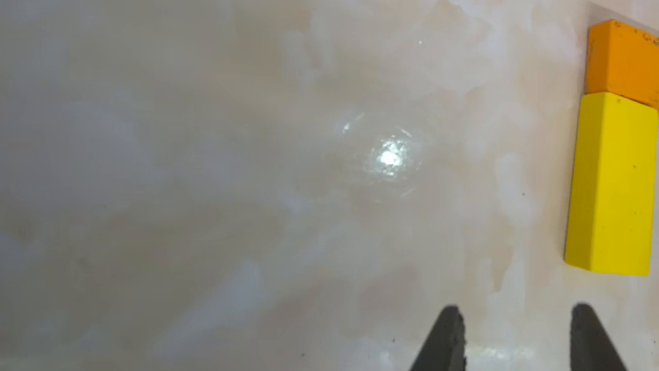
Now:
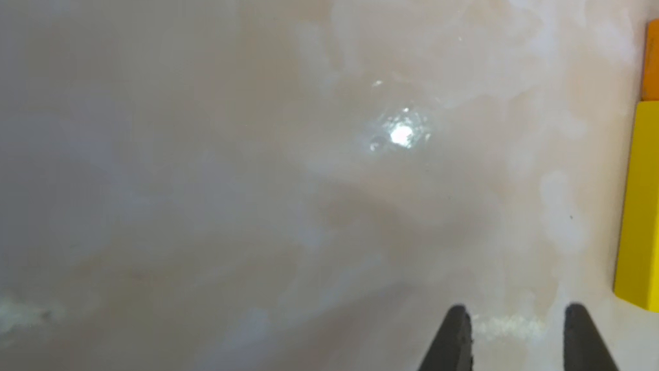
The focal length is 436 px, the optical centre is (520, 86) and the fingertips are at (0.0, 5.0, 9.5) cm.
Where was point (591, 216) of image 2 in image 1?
[542, 194]
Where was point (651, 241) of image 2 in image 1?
[592, 212]
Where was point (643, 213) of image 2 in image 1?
[586, 189]
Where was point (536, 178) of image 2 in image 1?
[491, 160]
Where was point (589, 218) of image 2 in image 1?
[540, 195]
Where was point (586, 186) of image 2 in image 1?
[537, 167]
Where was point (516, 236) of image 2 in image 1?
[474, 208]
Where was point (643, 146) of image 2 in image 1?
[586, 132]
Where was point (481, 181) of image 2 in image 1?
[441, 161]
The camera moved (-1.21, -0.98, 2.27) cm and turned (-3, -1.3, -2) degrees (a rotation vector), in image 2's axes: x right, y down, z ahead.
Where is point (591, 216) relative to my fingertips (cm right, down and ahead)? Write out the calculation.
Same point in image 1: (542, 194)
Lens distortion: small
Without the rotation = (542, 194) rotated by (3, 1.3, 2) degrees = (548, 171)
Disparity in y = 171 - 216 = -45 px
Pixels from centre = 171 - 86 = 85 px
Depth = (focal length * move down - pixels from centre * move ahead) / disparity = (436 * (-0.98) - 85 * 2.27) / (-45) = (-427.28 - 192.95) / (-45) = -620.23 / (-45) = 13.8 cm
Right of the camera: about 2.2 cm
Down from the camera: about 3.9 cm
Offset = (right, down, depth) - fingertips = (2.2, 3.9, 13.8) - (0.0, 5.0, 9.5) = (2.2, -1.1, 4.3) cm
Between the fingers? no
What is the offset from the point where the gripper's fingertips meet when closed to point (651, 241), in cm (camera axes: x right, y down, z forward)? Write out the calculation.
Same point in image 1: (592, 212)
Lens distortion: small
Without the rotation = (592, 212) rotated by (3, 1.3, 2) degrees = (597, 191)
Disparity in x = 597 - 651 = -54 px
Pixels from centre = 597 - 520 = 77 px
Depth = (focal length * move right - pixels from centre * move ahead) / disparity = (436 * (-1.21) - 77 * 2.27) / (-54) = (-527.56 - 174.79) / (-54) = -702.35 / (-54) = 13.0 cm
Right of the camera: about 3.9 cm
Down from the camera: about 4.3 cm
Offset = (right, down, depth) - fingertips = (3.9, 4.3, 13.0) - (0.0, 5.0, 9.5) = (3.9, -0.7, 3.5) cm
Between the fingers? no
